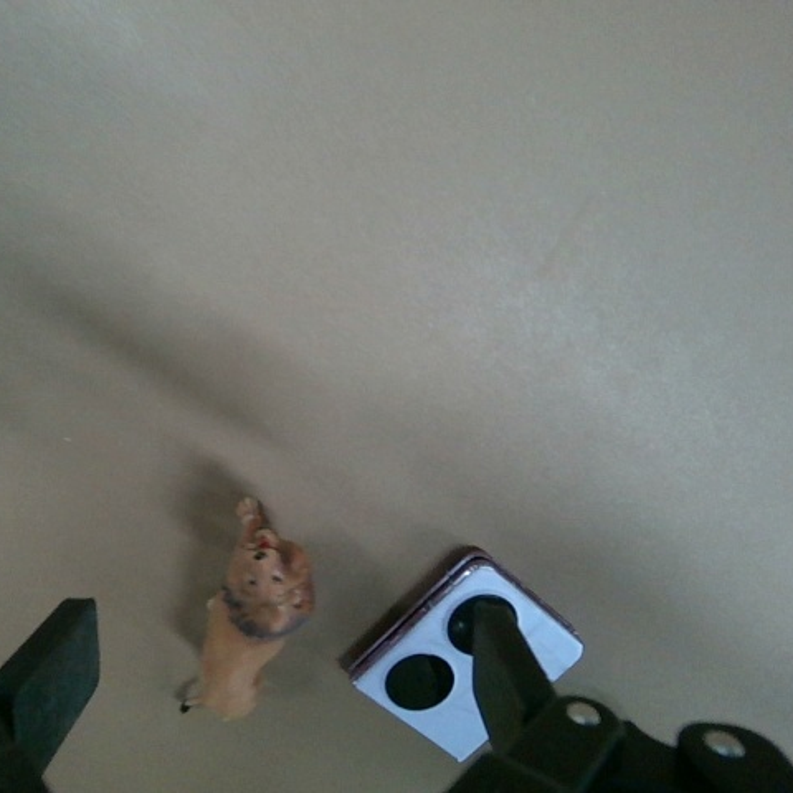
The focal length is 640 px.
Question: Suppose the lion statue seen at column 253, row 620 gets flicked horizontally so it crosses the whole picture before leaving. Does it go right or left?
Answer: right

Question: If you widened the canvas to add room next to the phone seen at column 430, row 674 on the side away from the lion statue seen at column 253, row 620, which edge would you extend, left or right?
Answer: right

Question: From the camera's view, which side of the phone seen at column 430, row 674, right or left, is farther from the gripper?
Answer: right

